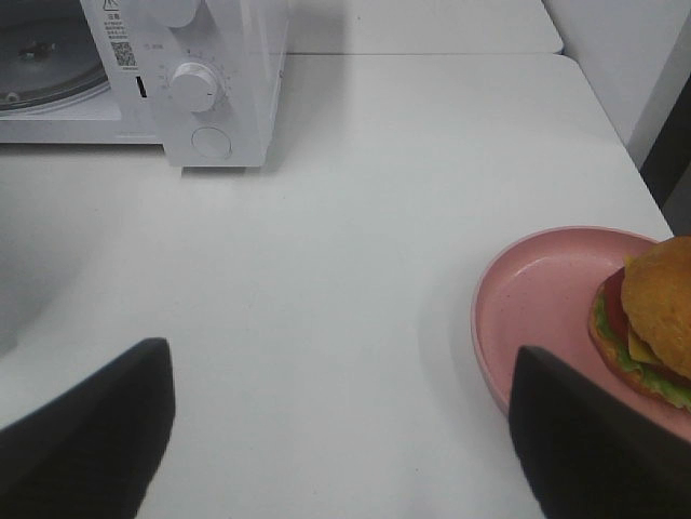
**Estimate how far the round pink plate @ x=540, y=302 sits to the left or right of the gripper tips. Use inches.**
right by 6.0 inches

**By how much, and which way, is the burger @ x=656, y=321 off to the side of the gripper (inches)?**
right by 7.5 inches

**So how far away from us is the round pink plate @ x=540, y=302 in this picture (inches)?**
16.1 inches

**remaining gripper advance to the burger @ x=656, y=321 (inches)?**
7.2 inches

